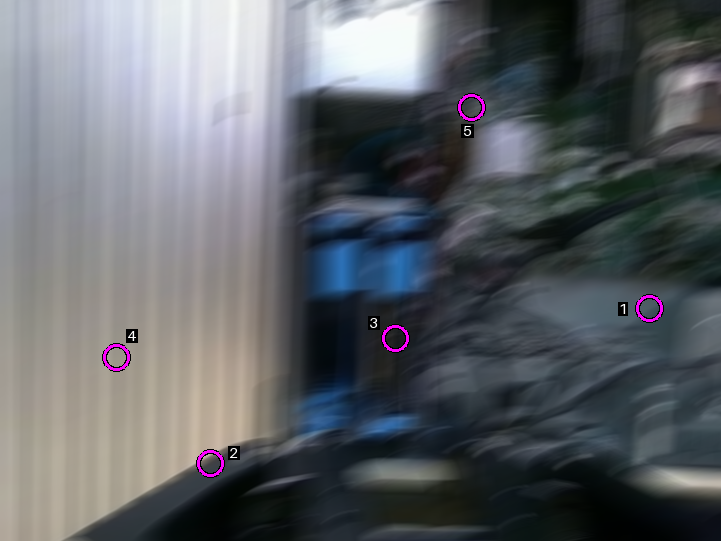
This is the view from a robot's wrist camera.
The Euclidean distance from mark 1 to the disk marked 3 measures twenty-eight centimetres.
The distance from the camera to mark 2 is ten centimetres.
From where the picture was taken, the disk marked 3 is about twenty-four centimetres away.
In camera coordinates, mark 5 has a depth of thirty-six centimetres.
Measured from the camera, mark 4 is thirty-eight centimetres away.
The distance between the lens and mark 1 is thirty-eight centimetres.
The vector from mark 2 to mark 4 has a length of thirty-three centimetres.
